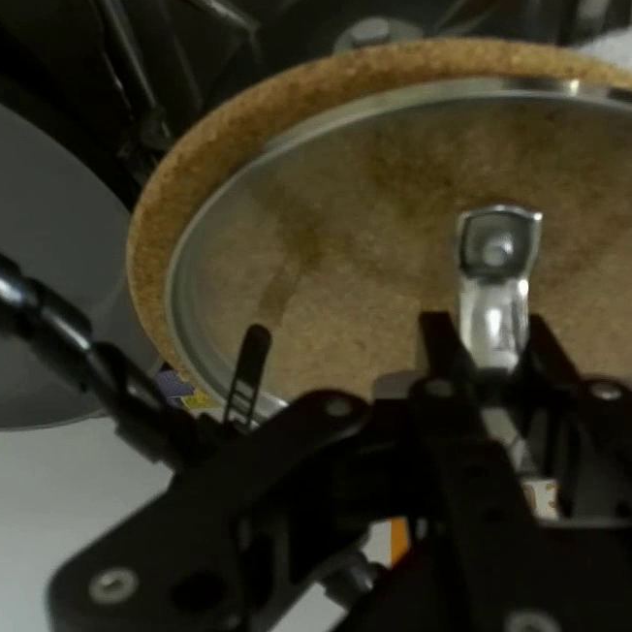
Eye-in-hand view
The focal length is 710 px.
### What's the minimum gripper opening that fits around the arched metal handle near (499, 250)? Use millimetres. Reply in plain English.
The breadth of the arched metal handle near (499, 250) is about 15 mm.

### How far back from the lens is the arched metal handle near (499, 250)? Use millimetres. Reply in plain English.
Seen from the camera, the arched metal handle near (499, 250) lies at a depth of 151 mm.

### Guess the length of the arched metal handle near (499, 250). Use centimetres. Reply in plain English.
Taking its longest dimension, the arched metal handle near (499, 250) measures about 3.6 cm.

